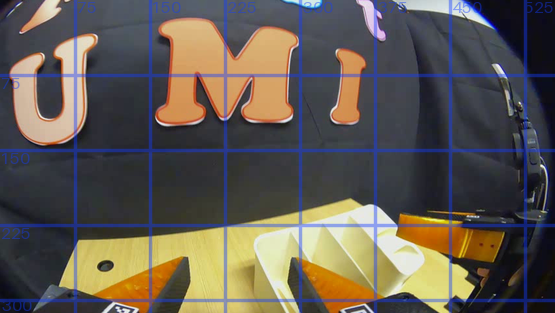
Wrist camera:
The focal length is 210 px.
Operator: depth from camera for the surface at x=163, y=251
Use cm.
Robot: Estimated at 48.5 cm.
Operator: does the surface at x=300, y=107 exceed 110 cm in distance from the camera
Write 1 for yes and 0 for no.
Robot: 0
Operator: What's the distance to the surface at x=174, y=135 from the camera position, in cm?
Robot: 47.5 cm from the camera.
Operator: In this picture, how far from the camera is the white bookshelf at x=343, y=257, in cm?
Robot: 34.9 cm, roughly.
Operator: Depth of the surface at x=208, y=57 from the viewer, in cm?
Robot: Looks like 44.3 cm.
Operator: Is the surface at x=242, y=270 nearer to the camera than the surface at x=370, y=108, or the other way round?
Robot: The surface at x=242, y=270, it seems.
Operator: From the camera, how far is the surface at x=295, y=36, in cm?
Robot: Its depth is about 52.6 cm.
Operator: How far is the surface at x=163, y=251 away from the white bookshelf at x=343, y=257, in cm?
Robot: The distance is about 49.1 cm.
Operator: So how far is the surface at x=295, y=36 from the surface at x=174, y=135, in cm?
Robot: roughly 47.3 cm
